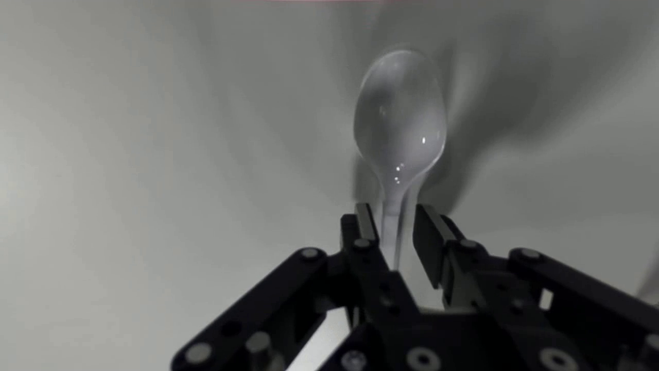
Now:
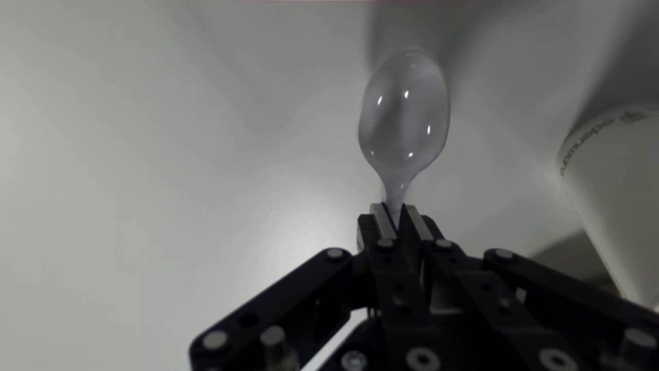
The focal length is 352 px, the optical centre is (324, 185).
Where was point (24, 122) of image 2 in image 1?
[97, 214]
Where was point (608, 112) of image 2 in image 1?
out of view
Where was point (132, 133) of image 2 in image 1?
[196, 238]
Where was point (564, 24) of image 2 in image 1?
[631, 201]
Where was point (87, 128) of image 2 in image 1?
[154, 227]
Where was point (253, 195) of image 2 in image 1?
hidden
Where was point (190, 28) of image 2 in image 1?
[280, 157]
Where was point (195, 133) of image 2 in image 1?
[257, 247]
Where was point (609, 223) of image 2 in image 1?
out of view
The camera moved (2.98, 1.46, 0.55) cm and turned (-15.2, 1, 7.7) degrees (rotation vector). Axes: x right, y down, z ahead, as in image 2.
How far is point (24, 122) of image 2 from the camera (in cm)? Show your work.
Match in image 1: (97, 214)
Lens distortion: small
Without the rotation = (97, 214) rotated by (15.2, -1, -7.7) degrees = (87, 151)
Shift in x = 87 − 24 = 63 px
Pixels from centre = 87 − 324 = -237 px
Depth = (focal length × move right − pixels from centre × move ahead) / shift = (352 × 2.98 − (-237) × 0.55) / 63 = (1048.96 − (-130.35)) / 63 = 1179.31 / 63 = 18.7 cm
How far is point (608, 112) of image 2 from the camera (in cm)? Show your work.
Match in image 1: out of view, so can't triangulate
Depth ≈ 16.4 cm
